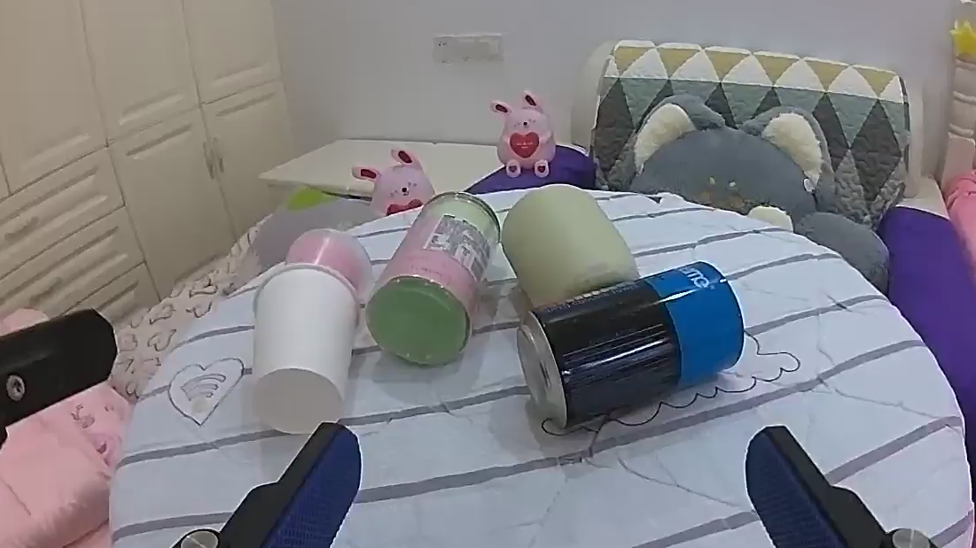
[request] If the centre marker had to be moved to sit on the frosted white cup, should the marker go right or left?
[A] left [B] right
[reply] A
[request] In normalised coordinates running from -1 at the right edge to +1 at the left edge, is the frosted white cup's horizontal coordinate negative or positive?
[A] positive [B] negative
[reply] A
